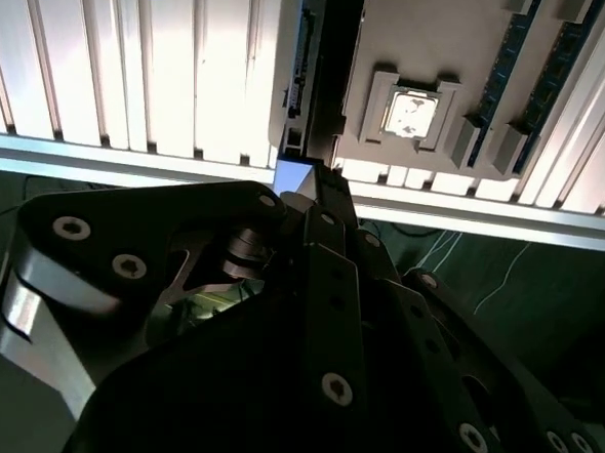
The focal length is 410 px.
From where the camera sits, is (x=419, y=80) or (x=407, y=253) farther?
(x=407, y=253)

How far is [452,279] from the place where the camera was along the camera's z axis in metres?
1.534

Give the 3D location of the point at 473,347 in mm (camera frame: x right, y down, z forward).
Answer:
(44, 31, 105)

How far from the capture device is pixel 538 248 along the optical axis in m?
1.453

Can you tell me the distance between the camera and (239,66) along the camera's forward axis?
11.98 inches

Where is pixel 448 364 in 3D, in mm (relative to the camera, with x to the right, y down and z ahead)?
(29, 28, 82)

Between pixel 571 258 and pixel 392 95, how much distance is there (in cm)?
151.0

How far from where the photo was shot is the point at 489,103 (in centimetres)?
29.3

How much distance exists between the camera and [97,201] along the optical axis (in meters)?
0.082

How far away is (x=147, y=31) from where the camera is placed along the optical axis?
0.957ft

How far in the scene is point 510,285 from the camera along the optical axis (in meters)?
1.552

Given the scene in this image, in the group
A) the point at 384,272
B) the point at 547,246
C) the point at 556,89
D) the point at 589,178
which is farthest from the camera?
the point at 547,246

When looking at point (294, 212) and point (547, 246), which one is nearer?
point (294, 212)

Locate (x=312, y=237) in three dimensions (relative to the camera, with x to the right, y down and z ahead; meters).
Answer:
(0.003, 0.003, 0.109)

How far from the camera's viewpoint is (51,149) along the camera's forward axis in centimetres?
34.3

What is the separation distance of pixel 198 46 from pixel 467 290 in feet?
4.931

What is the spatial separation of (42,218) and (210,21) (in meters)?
0.261

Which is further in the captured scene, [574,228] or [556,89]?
[574,228]

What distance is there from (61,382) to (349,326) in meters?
0.055

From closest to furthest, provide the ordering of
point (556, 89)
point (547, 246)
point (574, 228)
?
1. point (556, 89)
2. point (574, 228)
3. point (547, 246)

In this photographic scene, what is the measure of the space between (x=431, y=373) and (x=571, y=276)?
1.760 meters

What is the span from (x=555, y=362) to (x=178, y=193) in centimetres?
215.6

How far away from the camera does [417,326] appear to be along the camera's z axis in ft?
0.293
